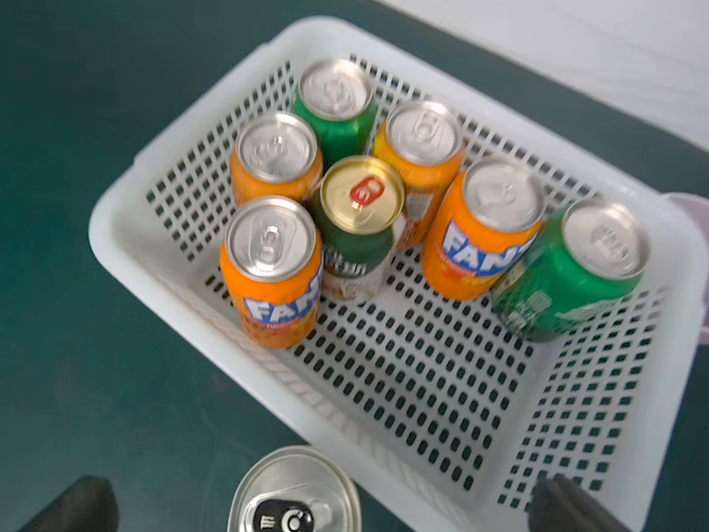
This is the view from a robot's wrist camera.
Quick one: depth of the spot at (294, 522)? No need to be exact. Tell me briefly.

Relative to the camera, the spot at (294, 522) sits at a depth of 18 centimeters.

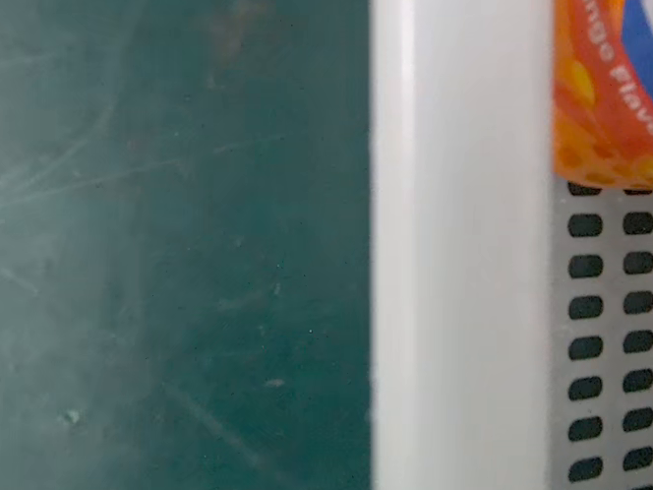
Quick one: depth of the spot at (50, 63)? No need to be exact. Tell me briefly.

Relative to the camera, the spot at (50, 63) sits at a depth of 15 centimeters.

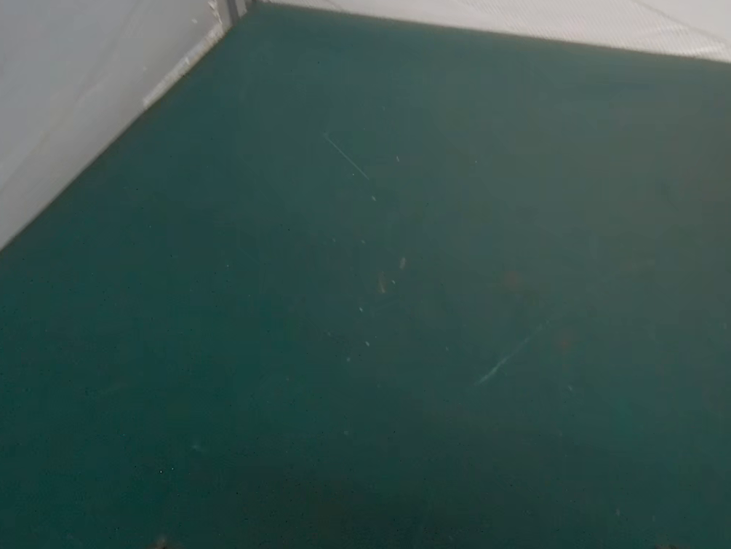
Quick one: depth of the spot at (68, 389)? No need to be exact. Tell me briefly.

Relative to the camera, the spot at (68, 389) sits at a depth of 21 centimeters.

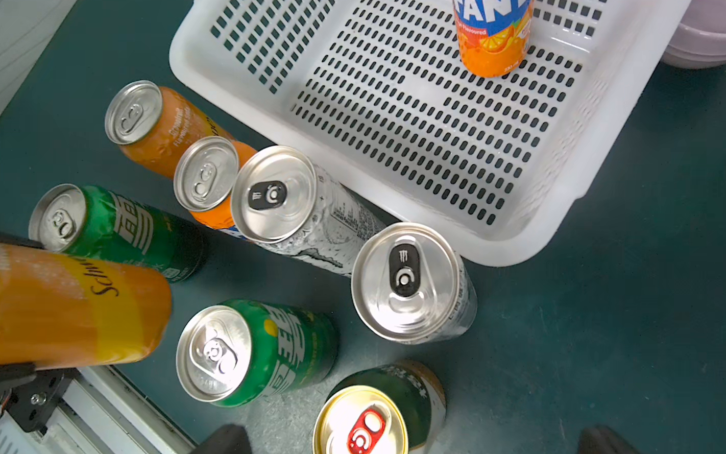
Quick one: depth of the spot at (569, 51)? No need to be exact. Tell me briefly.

Relative to the camera, the spot at (569, 51) sits at a depth of 31 centimeters.

